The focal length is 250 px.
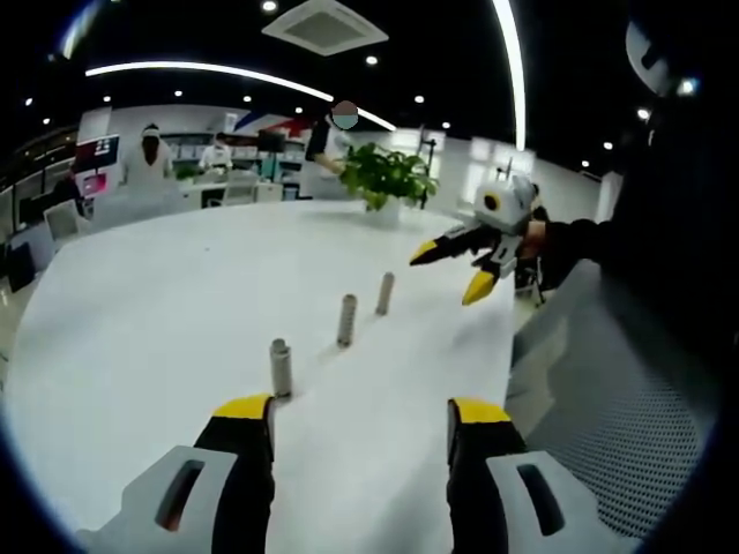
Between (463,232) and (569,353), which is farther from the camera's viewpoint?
(463,232)

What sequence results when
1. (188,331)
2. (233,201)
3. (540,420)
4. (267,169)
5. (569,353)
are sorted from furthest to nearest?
(267,169) > (233,201) > (188,331) > (569,353) > (540,420)

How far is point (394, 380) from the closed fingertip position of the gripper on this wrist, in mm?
119

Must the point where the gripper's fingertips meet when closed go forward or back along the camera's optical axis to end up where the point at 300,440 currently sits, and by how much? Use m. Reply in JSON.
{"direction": "forward", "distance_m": 0.034}

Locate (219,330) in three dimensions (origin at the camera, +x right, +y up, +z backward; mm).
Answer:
(-170, -53, -241)

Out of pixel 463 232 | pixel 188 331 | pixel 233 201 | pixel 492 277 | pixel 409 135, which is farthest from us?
pixel 409 135

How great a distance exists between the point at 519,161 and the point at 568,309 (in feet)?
14.570

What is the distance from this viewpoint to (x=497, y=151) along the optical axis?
3.430 meters

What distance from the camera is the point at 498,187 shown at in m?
0.272

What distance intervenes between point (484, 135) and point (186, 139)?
520.5 centimetres

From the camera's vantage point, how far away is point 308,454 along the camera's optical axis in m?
0.140

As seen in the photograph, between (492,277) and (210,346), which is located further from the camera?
(492,277)

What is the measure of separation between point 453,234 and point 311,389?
27.4 cm

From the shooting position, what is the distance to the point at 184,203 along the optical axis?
1916mm

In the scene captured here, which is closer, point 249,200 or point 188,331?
point 188,331

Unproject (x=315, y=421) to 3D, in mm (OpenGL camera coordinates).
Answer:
(-41, -108, -168)

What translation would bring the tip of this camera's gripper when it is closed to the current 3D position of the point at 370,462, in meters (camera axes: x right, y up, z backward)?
(-0.002, -0.070, -0.027)

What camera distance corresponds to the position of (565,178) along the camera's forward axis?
9.354 ft

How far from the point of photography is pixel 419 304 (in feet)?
1.262

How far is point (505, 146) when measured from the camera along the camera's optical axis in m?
3.319

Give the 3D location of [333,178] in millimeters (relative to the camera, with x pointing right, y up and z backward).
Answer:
(-223, 677, -1450)

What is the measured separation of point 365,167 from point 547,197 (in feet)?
13.159

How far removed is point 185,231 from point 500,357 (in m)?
0.828

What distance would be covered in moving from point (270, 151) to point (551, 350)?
13.417 ft

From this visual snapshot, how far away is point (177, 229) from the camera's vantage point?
0.596 metres

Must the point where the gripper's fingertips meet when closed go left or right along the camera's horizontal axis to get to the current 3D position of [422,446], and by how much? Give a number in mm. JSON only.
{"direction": "right", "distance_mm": 39}

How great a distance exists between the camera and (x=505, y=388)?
23.0 cm
